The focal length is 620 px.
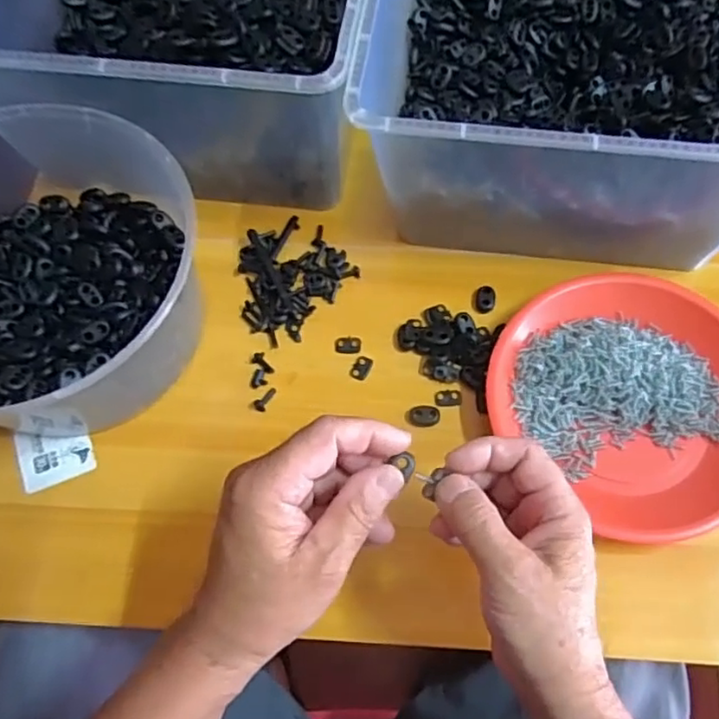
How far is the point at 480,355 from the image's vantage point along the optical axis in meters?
0.456

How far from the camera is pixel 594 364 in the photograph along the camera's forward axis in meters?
0.422

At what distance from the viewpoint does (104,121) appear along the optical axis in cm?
46.8

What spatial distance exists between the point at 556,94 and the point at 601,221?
0.565 feet

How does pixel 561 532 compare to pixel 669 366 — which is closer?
pixel 561 532

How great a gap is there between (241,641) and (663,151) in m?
0.349

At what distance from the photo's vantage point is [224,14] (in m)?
0.519

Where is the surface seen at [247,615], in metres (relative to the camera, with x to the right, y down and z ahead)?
(-0.049, 0.115, 0.277)

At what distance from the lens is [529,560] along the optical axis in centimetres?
28.5

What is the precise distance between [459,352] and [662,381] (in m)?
0.145

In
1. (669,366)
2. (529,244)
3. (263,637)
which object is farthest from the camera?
(529,244)

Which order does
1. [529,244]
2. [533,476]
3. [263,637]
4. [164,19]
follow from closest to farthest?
[263,637] → [533,476] → [529,244] → [164,19]

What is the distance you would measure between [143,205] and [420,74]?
0.247 metres

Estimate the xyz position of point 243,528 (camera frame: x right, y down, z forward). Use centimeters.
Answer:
(-5.2, 7.7, 28.5)

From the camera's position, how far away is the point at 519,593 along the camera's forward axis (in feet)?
0.909

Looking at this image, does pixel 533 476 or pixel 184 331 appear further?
pixel 184 331

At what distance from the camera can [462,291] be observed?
1.604 ft

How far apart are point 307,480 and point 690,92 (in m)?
0.419

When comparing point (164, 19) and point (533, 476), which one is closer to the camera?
point (533, 476)

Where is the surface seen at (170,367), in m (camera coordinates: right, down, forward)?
(-0.131, 0.007, 0.454)

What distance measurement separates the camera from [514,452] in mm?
320

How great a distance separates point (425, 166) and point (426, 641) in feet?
1.057

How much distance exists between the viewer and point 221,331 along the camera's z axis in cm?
48.8
